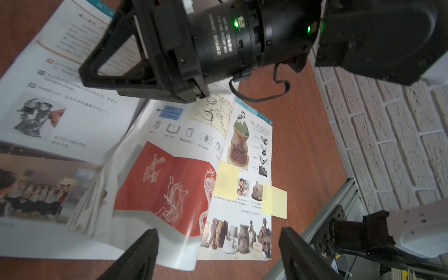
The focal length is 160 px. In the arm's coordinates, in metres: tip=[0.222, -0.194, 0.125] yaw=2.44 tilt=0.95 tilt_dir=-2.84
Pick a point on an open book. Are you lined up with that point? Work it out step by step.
Open book: pixel (169, 188)
Where the gripper would land if it went straight down: (184, 218)
Offset right in the picture ≈ -0.011 m
Offset up in the picture ≈ 0.024 m
Picture right, in the arm's axes = (cos(yaw), sin(yaw)) = (cos(2.44), sin(2.44)) = (-0.764, 0.645)
Picture up, in the arm's axes = (-sin(yaw), cos(yaw)) = (-0.645, -0.764)
Move = offset right × picture right + offset up × picture up = -0.011 × (-0.764, 0.645) + 0.024 × (-0.645, -0.764) = (-0.007, -0.025) m
Goal = tip + move = (0.222, -0.194) + (-0.007, -0.025) = (0.215, -0.219) m
Distance to move = √((-0.007)² + (-0.025)²) = 0.026 m
Lined up (within 0.02 m)? 0.026 ≥ 0.02, so no
